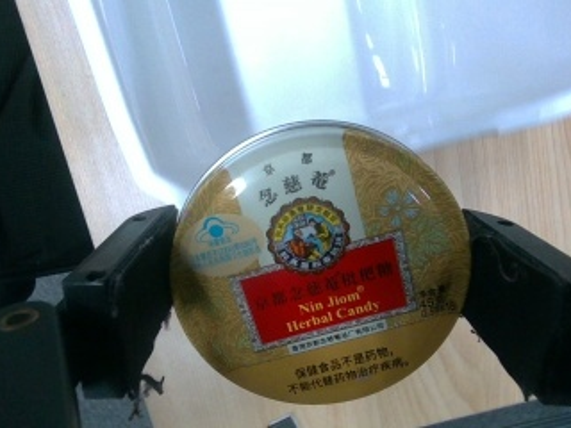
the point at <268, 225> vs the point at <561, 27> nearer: The point at <268, 225>.
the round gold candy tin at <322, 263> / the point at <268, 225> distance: 0.014 m.
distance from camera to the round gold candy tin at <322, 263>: 0.085 m.
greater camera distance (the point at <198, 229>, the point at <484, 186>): The point at <484, 186>.
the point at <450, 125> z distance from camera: 0.266 m.
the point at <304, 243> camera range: 0.083 m.
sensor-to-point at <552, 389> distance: 0.073 m.
